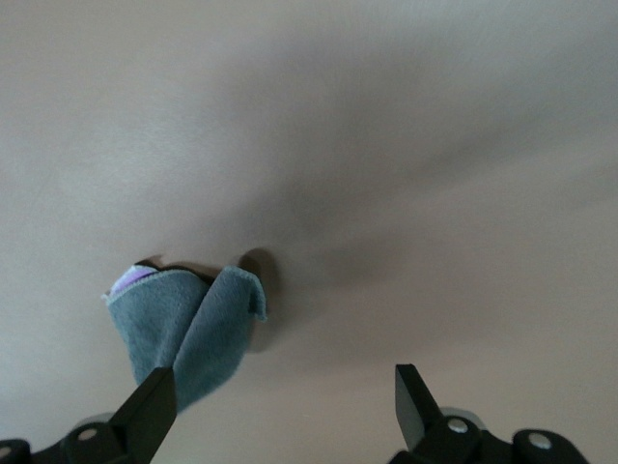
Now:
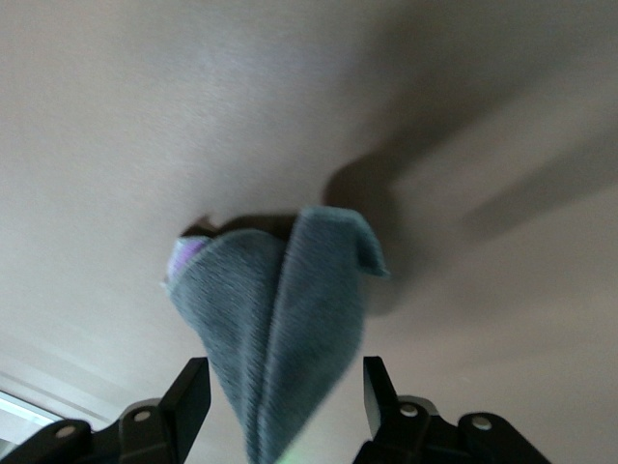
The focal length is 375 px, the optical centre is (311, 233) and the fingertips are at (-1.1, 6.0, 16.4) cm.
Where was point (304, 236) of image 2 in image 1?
[221, 281]
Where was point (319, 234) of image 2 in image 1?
[230, 282]
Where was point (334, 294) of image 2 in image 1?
[230, 320]
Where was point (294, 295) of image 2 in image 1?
[206, 315]
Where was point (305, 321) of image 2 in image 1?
[209, 333]
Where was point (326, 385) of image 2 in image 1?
[210, 384]
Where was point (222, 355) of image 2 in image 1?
[143, 350]
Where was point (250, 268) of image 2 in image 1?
[181, 295]
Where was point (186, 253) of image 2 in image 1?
[134, 277]
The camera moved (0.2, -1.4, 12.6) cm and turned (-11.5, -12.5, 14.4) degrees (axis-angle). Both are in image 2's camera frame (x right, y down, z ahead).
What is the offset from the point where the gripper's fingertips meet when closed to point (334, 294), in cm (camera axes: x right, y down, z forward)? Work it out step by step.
In image 1: (230, 320)
Lens distortion: small
With the camera's turn undone = (230, 320) rotated by (11.5, 12.5, -14.4) degrees = (327, 249)
Shift in y = 249 − 294 = -45 px
Pixels from centre = 249 − 233 = 16 px
Depth = (focal length × move down − pixels from centre × move ahead) / shift = (375 × (-1.4) − 16 × 12.6) / (-45) = (-525 − 201.6) / (-45) = -726.6 / (-45) = 16.1 cm
Right of the camera = (x − centre x) × depth / focal length = (334 − 311) × 16.1 / 375 = 1.0 cm
Down from the camera = (y − centre y) × depth / focal length = (294 − 233) × 16.1 / 375 = 2.6 cm
Offset = (right, down, depth) − fingertips = (1.0, 2.6, 16.1) − (-1.1, 6.0, 16.4) = (2.1, -3.4, -0.3) cm
Between the fingers? no
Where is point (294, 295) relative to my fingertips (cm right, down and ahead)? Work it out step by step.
In image 1: (206, 315)
Lens distortion: small
With the camera's turn undone = (206, 315) rotated by (11.5, 12.5, -14.4) degrees = (304, 250)
Shift in y = 250 − 295 = -45 px
Pixels from centre = 250 − 233 = 17 px
Depth = (focal length × move down − pixels from centre × move ahead) / shift = (375 × (-1.4) − 17 × 12.6) / (-45) = (-525 − 214.2) / (-45) = -739.2 / (-45) = 16.4 cm
Right of the camera = (x − centre x) × depth / focal length = (294 − 311) × 16.4 / 375 = -0.7 cm
Down from the camera = (y − centre y) × depth / focal length = (295 − 233) × 16.4 / 375 = 2.7 cm
Offset = (right, down, depth) − fingertips = (-0.7, 2.7, 16.4) − (-1.1, 6.0, 16.4) = (0.4, -3.3, 0.0) cm
Between the fingers? no
